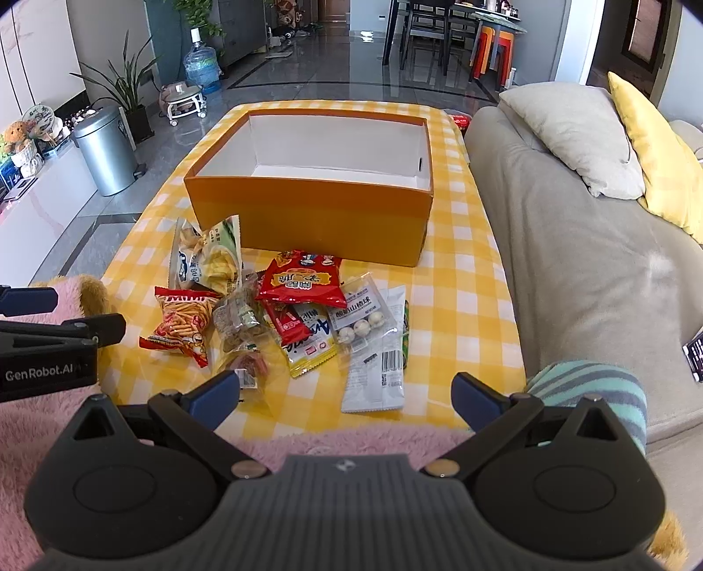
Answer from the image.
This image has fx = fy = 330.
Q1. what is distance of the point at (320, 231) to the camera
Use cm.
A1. around 37.9 centimeters

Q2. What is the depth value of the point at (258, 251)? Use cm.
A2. around 41.8 centimeters

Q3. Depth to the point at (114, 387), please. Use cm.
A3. around 29.6 centimeters

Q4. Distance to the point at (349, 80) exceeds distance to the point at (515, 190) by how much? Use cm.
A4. around 146.7 centimeters

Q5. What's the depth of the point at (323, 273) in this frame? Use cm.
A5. around 35.6 centimeters

